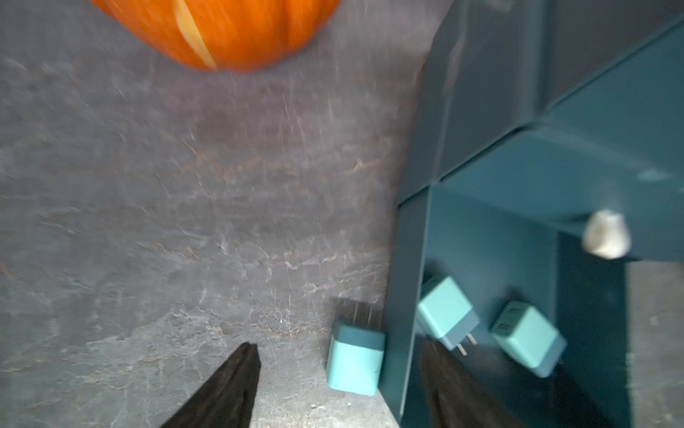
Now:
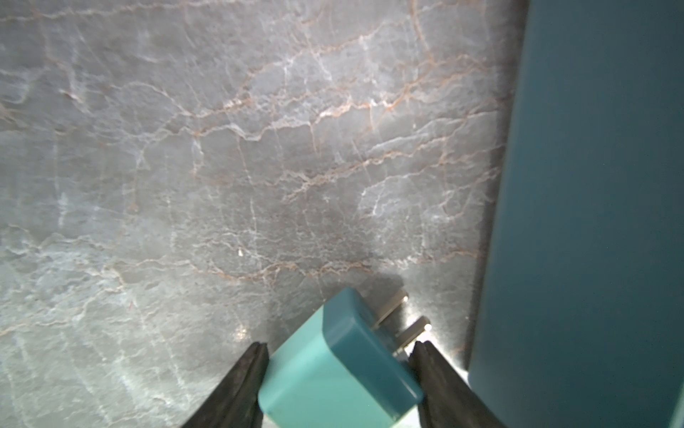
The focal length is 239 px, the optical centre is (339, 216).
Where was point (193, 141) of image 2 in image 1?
[268, 268]
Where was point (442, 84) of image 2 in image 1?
[372, 250]
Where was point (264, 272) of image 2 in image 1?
[291, 331]
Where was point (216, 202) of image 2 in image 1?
[273, 295]
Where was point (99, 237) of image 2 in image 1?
[216, 309]
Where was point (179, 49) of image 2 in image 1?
[268, 231]
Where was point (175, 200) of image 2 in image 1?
[255, 293]
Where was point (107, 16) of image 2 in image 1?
[243, 218]
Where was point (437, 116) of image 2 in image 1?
[370, 262]
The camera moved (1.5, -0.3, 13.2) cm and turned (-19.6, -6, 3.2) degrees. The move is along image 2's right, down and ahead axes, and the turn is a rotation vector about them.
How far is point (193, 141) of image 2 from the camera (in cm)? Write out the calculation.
Same point in image 1: (268, 268)
Lens distortion: small
Corrected for the turn = (268, 268) rotated by (19.6, 6, -3.2) degrees = (296, 188)
Shift in x = 296 − 193 = 103 px
Pixels from centre = 296 − 339 = -43 px
Depth = (focal length × move right − pixels from centre × move ahead) ÷ shift = (239 × 1.5 − (-43) × 13.2) ÷ 103 = (358.5 − (-567.6)) ÷ 103 = 926.1 ÷ 103 = 9.0 cm
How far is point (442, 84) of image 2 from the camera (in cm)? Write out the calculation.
Same point in image 1: (372, 250)
Lens distortion: small, but non-square pixels can throw off triangulation
Depth ≈ 9.4 cm
